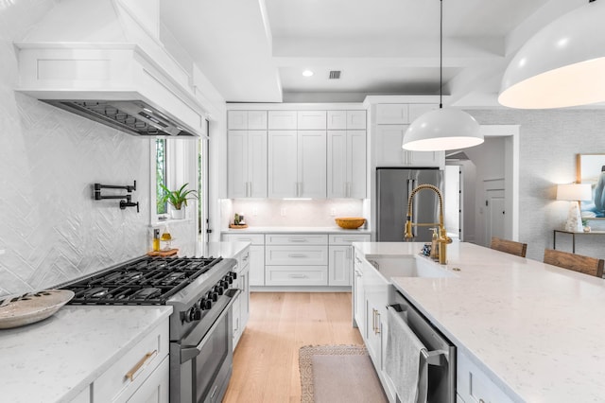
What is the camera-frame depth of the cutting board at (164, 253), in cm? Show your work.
Opposite edges: (146, 254), (178, 250)
True size across the line of sight ≈ 23.7 cm
Apparent size = sqrt((178 - 146)^2 + (254 - 250)^2) = 32 px
Focal length ≈ 330 px
Depth = focal length * true size / apparent size = 330 * 23.7 / 32 = 244.4 cm
